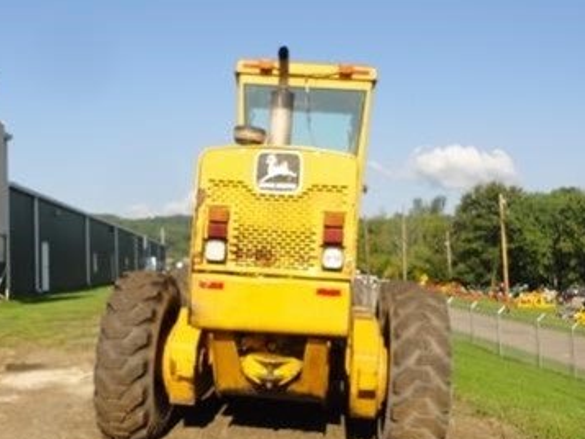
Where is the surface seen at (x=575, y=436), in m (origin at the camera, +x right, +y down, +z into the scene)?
(2.65, 2.04, 7.63)

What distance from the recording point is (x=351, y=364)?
6258 millimetres

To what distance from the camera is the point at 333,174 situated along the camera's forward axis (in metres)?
6.24

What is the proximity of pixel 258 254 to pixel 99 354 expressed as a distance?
159 cm

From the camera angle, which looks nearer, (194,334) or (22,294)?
(194,334)

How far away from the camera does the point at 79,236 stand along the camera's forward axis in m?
47.6

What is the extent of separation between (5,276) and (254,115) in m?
21.7

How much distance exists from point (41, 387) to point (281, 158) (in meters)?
5.01

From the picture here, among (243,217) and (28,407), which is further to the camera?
(28,407)

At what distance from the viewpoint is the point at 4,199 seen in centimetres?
2518

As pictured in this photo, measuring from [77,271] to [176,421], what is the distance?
4111 cm

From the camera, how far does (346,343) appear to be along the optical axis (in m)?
6.38

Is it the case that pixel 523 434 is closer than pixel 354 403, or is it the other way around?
pixel 354 403

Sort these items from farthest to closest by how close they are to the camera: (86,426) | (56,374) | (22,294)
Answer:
(22,294), (56,374), (86,426)

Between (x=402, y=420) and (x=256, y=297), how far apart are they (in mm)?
1533

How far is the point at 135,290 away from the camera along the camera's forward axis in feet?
22.1

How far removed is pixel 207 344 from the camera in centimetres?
654

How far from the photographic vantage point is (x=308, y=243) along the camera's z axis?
6116mm

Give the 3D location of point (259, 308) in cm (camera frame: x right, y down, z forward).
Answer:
(-24, 66, 586)

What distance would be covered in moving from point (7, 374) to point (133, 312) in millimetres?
4704

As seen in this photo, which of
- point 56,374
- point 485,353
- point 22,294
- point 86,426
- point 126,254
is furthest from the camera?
point 126,254

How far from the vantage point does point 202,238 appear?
6174 mm

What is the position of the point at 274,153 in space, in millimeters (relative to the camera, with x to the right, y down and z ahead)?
(-144, -518, 6250)
